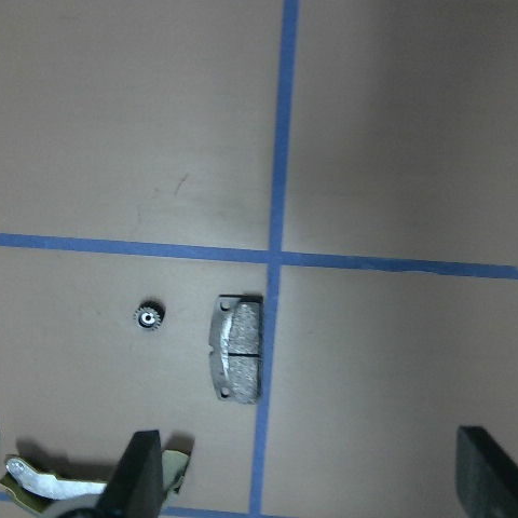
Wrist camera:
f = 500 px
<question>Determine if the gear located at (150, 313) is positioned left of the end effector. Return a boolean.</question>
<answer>True</answer>
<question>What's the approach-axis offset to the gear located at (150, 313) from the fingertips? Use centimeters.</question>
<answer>21.7</answer>
